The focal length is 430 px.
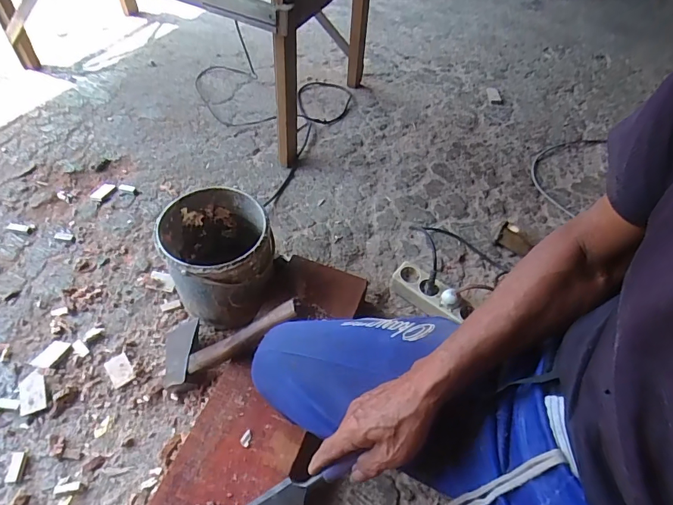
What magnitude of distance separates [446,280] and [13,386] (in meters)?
0.790

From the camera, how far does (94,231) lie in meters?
0.903

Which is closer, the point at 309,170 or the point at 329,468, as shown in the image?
the point at 329,468

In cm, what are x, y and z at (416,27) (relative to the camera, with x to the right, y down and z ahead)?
(30.2, -85.8, 163.6)

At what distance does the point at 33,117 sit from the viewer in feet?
3.597

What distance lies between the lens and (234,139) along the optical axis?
1109mm

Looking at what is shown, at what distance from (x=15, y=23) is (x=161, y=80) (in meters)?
0.357

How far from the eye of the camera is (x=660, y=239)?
0.260 meters

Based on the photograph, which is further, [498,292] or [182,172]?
[182,172]

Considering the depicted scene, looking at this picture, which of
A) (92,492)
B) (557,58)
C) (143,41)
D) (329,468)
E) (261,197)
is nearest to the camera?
(329,468)

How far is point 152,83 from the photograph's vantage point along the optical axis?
120.7 cm

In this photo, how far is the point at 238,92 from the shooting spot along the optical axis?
122.0 centimetres

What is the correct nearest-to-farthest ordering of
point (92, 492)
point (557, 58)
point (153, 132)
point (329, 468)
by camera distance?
1. point (329, 468)
2. point (92, 492)
3. point (153, 132)
4. point (557, 58)

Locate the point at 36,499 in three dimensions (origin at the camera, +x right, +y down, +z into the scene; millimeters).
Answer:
(-422, 348, 604)

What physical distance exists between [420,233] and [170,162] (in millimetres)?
619

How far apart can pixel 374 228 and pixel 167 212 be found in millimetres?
438

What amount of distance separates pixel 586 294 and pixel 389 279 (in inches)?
18.98

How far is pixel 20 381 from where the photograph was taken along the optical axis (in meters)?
0.688

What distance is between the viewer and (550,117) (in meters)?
1.308

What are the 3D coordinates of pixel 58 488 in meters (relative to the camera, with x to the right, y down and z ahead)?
(-0.393, 0.332, 0.607)

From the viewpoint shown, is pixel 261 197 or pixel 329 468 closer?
pixel 329 468

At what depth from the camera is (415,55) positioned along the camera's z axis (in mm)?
1490

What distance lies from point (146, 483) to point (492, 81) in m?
1.421
